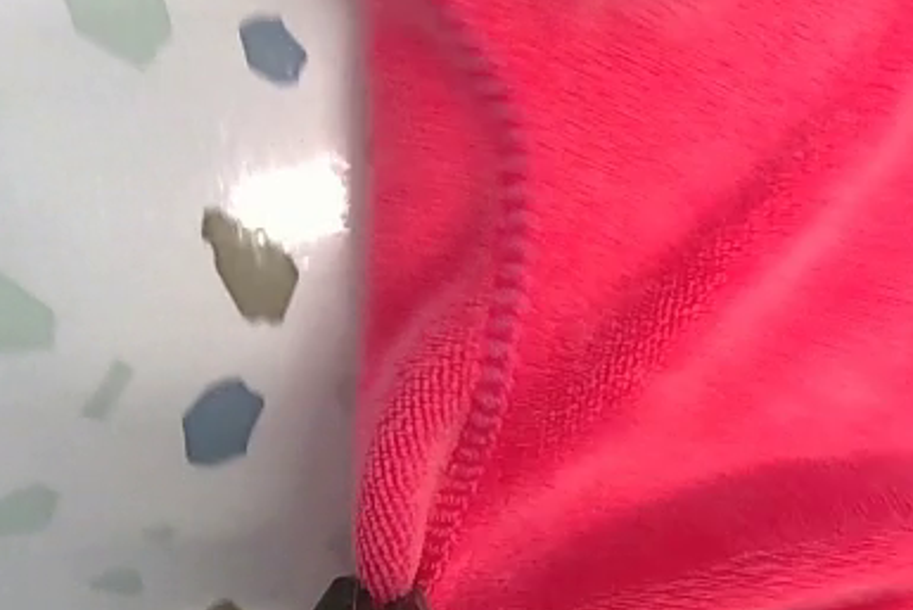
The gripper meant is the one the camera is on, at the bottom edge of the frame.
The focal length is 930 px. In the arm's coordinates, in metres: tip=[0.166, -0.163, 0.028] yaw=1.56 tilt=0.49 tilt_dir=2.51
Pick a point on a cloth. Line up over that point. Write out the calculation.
Cloth: at (769, 376)
Where the gripper would land: (346, 532)
Offset right in the image ≈ 0.077 m
Offset up in the image ≈ 0.027 m
Image right, in the arm's axes = (cos(yaw), sin(yaw)) = (cos(1.56), sin(1.56)) = (0.011, 1.000)
Image up, in the arm's axes = (-sin(yaw), cos(yaw)) = (-1.000, 0.011)
Move = offset right * image right + offset up * image up = 0.077 * (0.011, 1.000) + 0.027 * (-1.000, 0.011) = (-0.026, 0.077) m
Target = tip + move = (0.166, -0.163) + (-0.026, 0.077) = (0.140, -0.086) m
Distance to move = sqrt((-0.026)^2 + 0.077^2) = 0.081 m
Lined up to begin with (within 0.02 m)? 0.081 >= 0.02, so no
